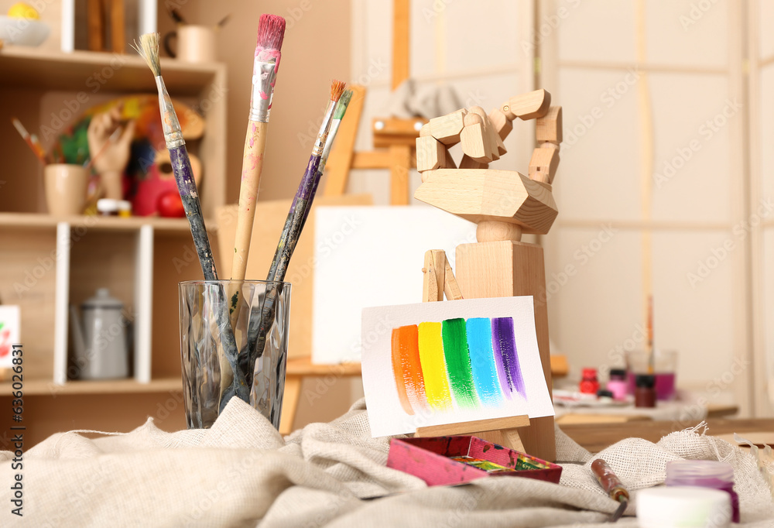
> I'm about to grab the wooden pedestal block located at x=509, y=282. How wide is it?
~2.6 in.
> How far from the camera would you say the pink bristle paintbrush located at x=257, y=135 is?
~32.1 in.
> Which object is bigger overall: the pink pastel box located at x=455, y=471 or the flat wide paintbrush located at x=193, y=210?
The flat wide paintbrush.
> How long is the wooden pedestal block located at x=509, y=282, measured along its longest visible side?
~7.2 in.
